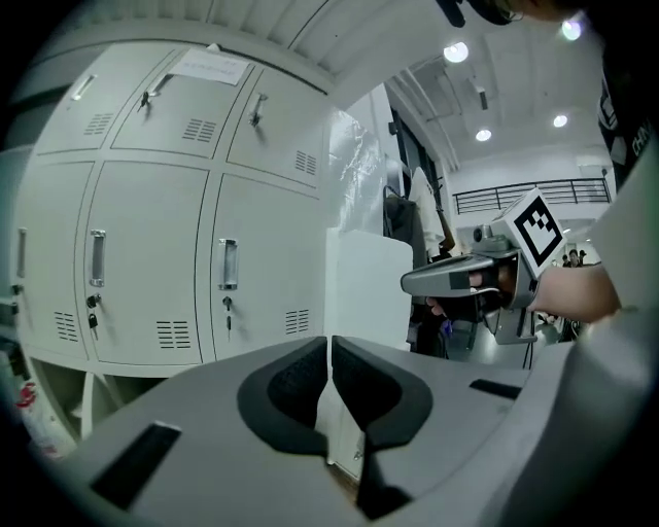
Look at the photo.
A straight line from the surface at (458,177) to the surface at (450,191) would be 1.007 m long.
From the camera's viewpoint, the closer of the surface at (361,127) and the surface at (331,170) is the surface at (331,170).
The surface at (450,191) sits 4.479 m from the camera.
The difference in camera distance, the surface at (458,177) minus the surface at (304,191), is 4.137 m.
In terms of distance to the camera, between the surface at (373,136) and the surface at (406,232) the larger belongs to the surface at (406,232).
